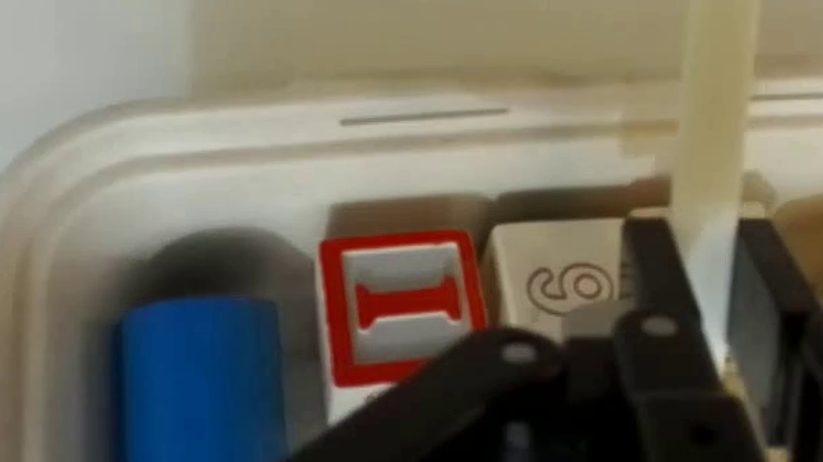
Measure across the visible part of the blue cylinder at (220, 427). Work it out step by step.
Real size ≈ 2.8 cm
Endpoints: (119, 431), (283, 426)
Apparent size = √((283 − 119)² + (431 − 426)²) = 164 px
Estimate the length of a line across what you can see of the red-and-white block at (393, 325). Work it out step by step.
Real size ≈ 3.1 cm
Endpoints: (322, 332), (486, 318)
Apparent size = √((486 − 322)² + (332 − 318)²) = 165 px
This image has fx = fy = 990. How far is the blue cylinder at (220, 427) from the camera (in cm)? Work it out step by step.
Distance from the camera = focal length × real size ÷ apparent size = 990 × 2.8 ÷ 164 = 16.9 cm
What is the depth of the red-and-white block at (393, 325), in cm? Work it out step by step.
Distance from the camera = focal length × real size ÷ apparent size = 990 × 3.1 ÷ 165 = 18.6 cm
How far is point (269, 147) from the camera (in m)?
0.18
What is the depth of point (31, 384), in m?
0.16
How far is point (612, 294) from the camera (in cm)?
19.8
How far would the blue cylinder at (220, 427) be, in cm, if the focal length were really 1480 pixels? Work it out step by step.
Distance from the camera = focal length × real size ÷ apparent size = 1480 × 2.8 ÷ 164 = 25.3 cm
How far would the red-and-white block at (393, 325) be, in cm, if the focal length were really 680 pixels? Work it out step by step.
Distance from the camera = focal length × real size ÷ apparent size = 680 × 3.1 ÷ 165 = 12.8 cm
